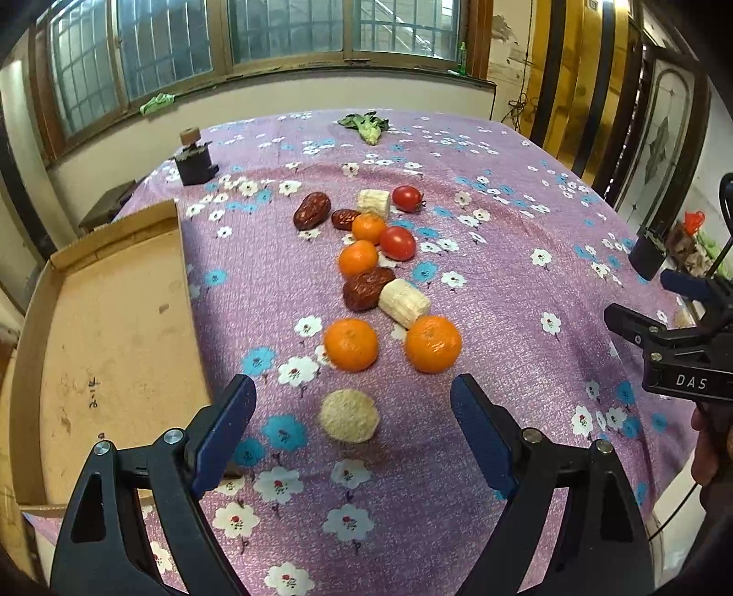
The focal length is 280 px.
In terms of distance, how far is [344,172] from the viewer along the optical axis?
13.54 inches

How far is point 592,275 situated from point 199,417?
34.7 cm

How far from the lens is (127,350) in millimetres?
174

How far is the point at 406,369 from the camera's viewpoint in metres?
0.18

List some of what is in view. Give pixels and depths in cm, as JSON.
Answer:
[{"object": "cut white chunk", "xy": [404, 303], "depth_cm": 18.8}, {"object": "purple floral cloth", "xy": [504, 284], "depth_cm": 22.9}, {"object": "dark red date", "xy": [367, 289], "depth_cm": 19.5}, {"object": "cardboard tray", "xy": [110, 321], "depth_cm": 18.9}]

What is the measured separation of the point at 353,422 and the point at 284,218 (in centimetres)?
23.1

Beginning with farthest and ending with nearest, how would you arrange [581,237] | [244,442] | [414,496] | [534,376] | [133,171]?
[133,171] → [581,237] → [534,376] → [244,442] → [414,496]

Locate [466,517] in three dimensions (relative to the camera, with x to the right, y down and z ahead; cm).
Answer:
(6.2, 11.9, 11.2)

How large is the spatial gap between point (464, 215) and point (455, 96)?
1.31 metres

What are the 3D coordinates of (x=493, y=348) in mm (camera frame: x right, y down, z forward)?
(103, 35, 186)

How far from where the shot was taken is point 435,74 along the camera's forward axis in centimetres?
101.7

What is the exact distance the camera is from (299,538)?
0.11m

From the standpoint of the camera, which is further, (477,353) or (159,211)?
(159,211)

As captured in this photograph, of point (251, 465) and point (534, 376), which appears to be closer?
point (251, 465)

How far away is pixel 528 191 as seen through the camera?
14.21 inches

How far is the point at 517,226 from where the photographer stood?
278mm

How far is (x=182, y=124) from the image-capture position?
3.368 ft

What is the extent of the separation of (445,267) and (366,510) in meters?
0.20
